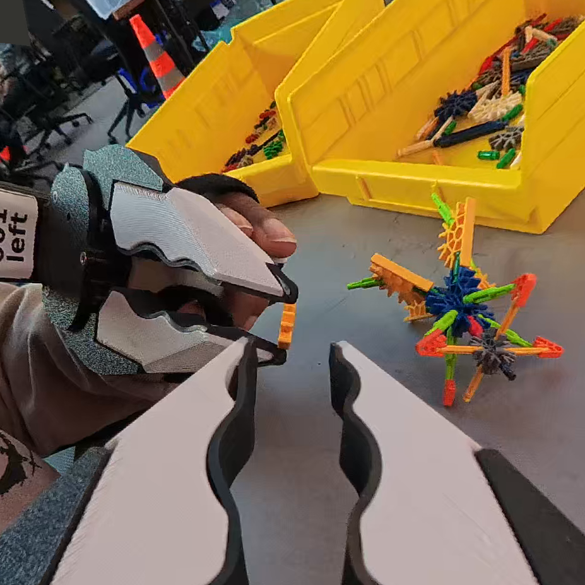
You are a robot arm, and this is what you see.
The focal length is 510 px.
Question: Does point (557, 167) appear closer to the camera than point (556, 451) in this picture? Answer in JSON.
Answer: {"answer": false}

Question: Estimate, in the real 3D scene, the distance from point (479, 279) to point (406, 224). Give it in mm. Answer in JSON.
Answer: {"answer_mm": 157}

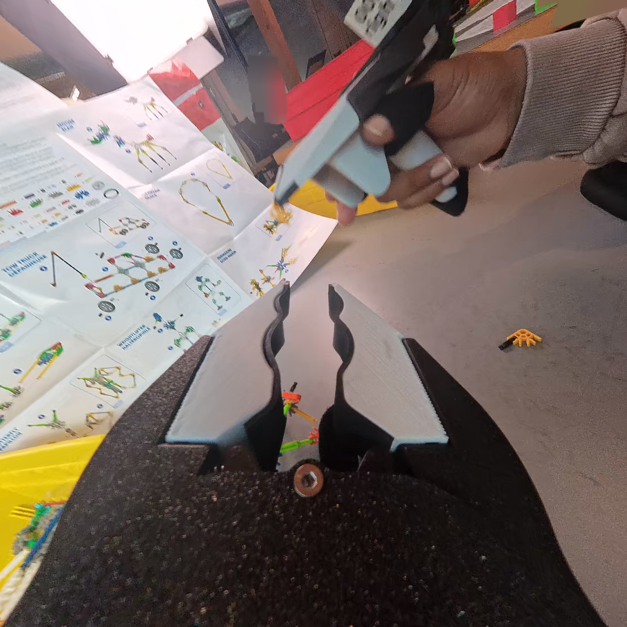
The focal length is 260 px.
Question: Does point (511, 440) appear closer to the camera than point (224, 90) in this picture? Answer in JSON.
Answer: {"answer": true}

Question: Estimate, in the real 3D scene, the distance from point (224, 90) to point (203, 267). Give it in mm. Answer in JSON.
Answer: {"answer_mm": 5129}

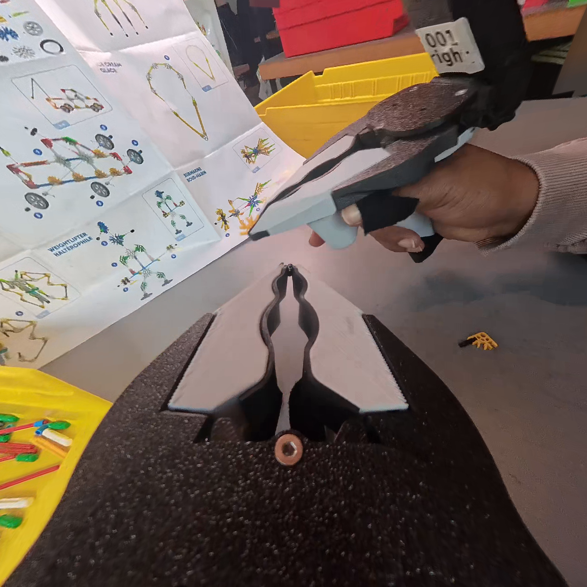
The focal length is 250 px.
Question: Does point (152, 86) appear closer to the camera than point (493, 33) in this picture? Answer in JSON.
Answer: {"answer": false}

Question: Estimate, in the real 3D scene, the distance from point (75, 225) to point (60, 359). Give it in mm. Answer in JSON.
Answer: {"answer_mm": 158}

